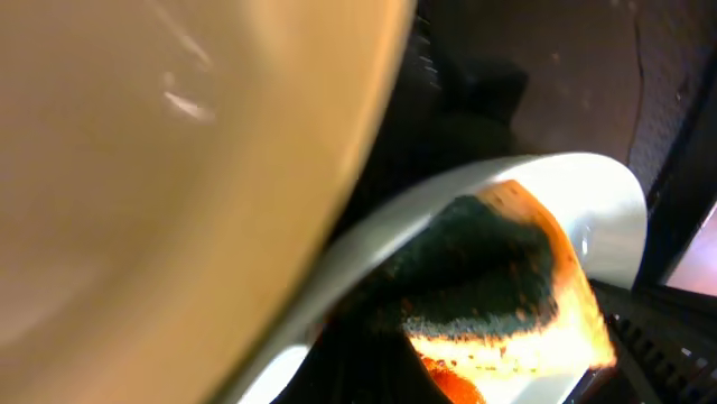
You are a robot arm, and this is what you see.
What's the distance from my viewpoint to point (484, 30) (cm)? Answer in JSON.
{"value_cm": 8.2}
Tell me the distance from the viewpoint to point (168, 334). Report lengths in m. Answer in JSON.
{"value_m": 0.069}
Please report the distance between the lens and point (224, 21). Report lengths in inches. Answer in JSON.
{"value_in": 2.1}
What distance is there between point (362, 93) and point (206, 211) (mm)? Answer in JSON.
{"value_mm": 37}
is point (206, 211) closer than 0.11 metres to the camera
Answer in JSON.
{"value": true}
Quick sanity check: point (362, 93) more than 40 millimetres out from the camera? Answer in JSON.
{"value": true}
